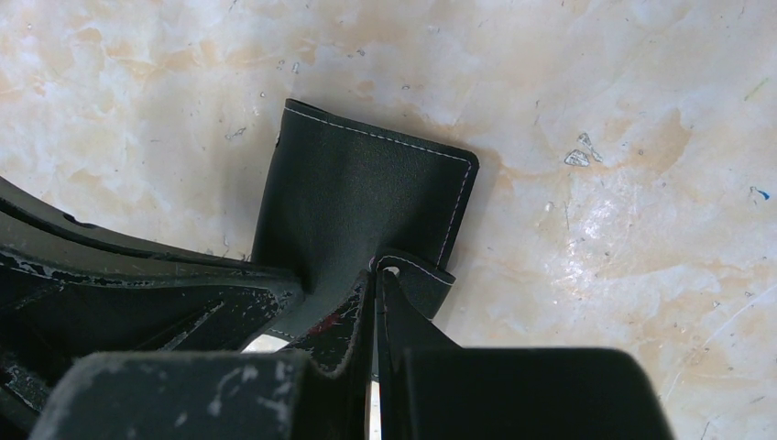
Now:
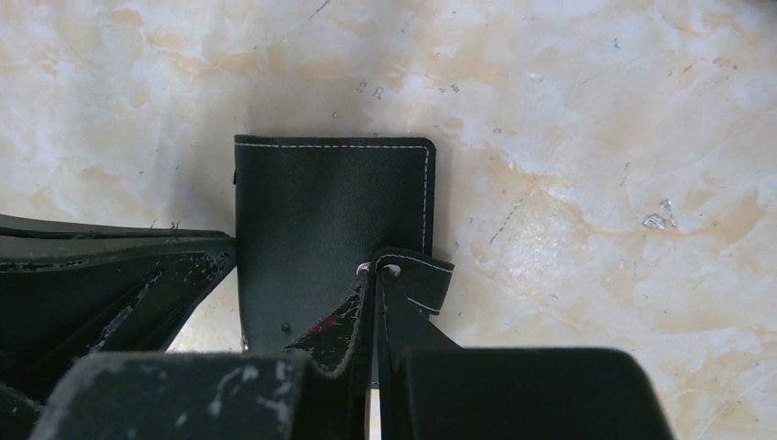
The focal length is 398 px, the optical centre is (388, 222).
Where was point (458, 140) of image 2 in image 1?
[372, 102]
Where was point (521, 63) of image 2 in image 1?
[417, 18]
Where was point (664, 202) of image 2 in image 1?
[583, 136]
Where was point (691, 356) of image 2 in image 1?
[643, 300]
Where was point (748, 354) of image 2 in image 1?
[705, 293]
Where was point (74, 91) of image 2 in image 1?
[58, 105]
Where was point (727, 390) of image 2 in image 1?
[690, 337]
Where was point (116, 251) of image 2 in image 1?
moved
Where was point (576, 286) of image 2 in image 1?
[509, 235]
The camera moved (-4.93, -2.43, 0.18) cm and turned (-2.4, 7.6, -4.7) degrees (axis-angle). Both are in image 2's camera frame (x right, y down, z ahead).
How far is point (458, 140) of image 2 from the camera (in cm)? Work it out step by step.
Same point in image 1: (372, 102)
Lens distortion: small
Corrected for the turn = (372, 102) rotated by (2.4, -7.6, 4.7) degrees = (329, 79)
Disparity in x = 329 - 458 = -129 px
Pixels from centre = 329 - 388 = -59 px
Depth = (focal length * move right - pixels from centre * move ahead) / disparity = (398 * (-4.93) - (-59) * 0.18) / (-129) = (-1962.14 - (-10.62)) / (-129) = -1951.52 / (-129) = 15.1 cm
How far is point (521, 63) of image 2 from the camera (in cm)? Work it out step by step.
Same point in image 1: (417, 18)
Lens distortion: small
Corrected for the turn = (417, 18) rotated by (2.4, -7.6, 4.7) degrees = (382, -2)
Disparity in x = 382 - 521 = -139 px
Pixels from centre = 382 - 388 = -6 px
Depth = (focal length * move right - pixels from centre * move ahead) / disparity = (398 * (-4.93) - (-6) * 0.18) / (-139) = (-1962.14 - (-1.08)) / (-139) = -1961.06 / (-139) = 14.1 cm
